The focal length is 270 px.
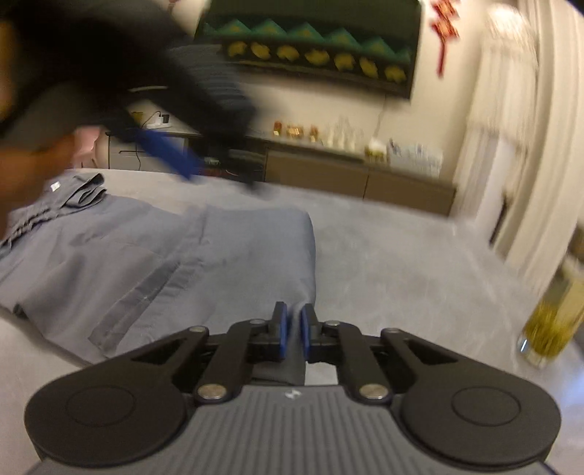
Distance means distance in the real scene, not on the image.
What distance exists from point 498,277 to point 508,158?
1.594m

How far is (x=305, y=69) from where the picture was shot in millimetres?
1458

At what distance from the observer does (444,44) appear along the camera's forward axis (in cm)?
134.9

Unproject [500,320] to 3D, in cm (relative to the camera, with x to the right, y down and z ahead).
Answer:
(24.9, 7.9, 25.4)

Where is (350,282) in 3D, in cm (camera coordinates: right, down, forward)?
(6.2, 3.0, 29.4)

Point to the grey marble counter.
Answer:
(402, 263)

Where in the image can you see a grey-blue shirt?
(153, 256)

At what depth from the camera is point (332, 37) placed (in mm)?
1325

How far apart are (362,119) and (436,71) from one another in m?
0.726

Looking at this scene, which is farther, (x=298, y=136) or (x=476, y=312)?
(x=298, y=136)

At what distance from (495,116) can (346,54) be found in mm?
1029

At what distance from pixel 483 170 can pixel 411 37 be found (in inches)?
39.70

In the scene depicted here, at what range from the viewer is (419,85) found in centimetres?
153.5

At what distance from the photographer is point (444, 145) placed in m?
1.742

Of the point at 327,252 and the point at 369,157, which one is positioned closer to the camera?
the point at 327,252

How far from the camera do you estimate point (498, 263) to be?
39.3 cm

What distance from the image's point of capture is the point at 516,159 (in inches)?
51.44

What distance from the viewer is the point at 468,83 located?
1477 mm

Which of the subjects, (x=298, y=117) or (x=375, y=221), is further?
(x=298, y=117)
